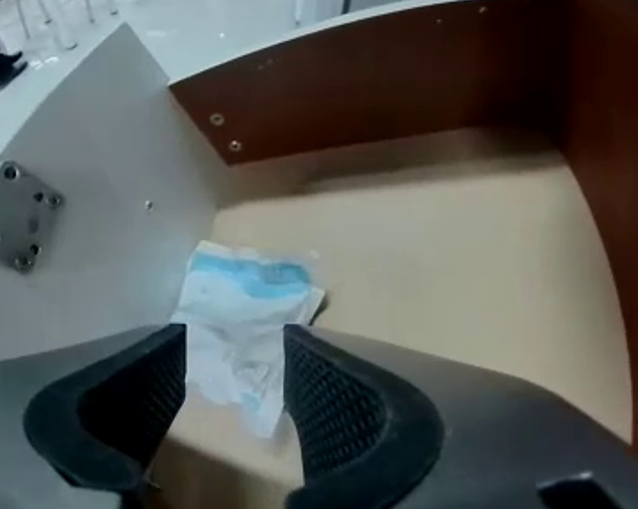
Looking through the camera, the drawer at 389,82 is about 0.156 m away.
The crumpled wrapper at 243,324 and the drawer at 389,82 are 0.177 m apart.
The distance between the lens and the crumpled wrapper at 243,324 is 0.155 m.
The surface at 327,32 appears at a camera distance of 0.124 m.
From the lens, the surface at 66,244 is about 0.087 m away.
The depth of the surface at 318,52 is 0.135 m.
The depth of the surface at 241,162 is 0.229 m.
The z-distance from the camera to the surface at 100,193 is 0.104 m.
